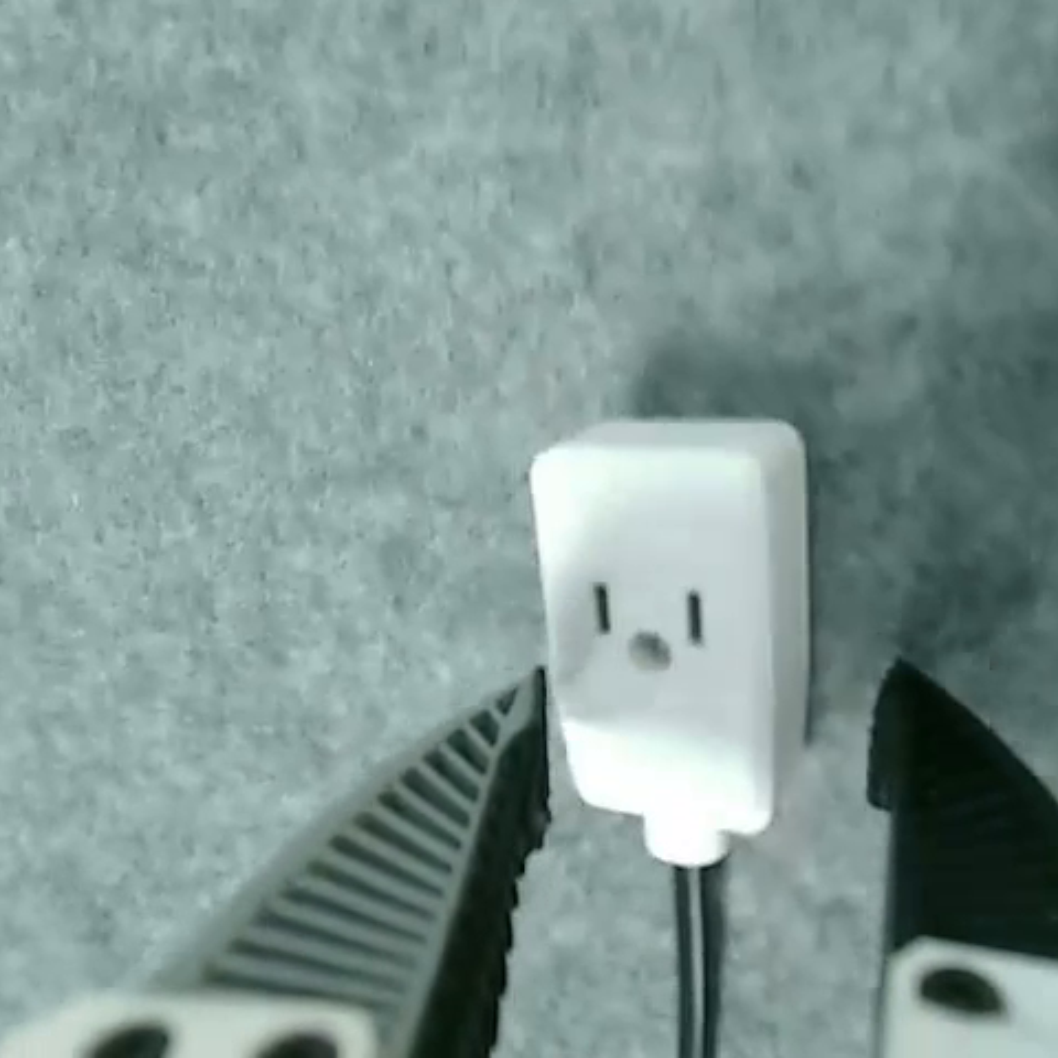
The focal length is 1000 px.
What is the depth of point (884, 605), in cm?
15.3
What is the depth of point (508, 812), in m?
0.106
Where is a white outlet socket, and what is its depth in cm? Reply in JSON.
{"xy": [668, 571], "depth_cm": 13.3}
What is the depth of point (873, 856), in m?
0.163
